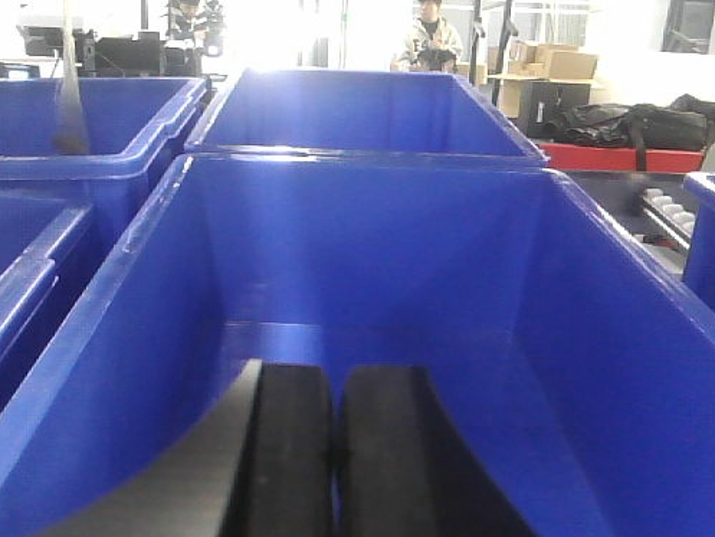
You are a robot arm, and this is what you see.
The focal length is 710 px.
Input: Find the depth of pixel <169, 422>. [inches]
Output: 19.9
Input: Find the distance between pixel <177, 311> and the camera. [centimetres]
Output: 52.7
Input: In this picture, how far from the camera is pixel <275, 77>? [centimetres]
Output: 102.5
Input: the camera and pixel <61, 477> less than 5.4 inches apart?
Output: Nope
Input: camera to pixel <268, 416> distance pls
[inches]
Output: 4.0
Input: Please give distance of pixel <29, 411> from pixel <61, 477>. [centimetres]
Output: 3.7
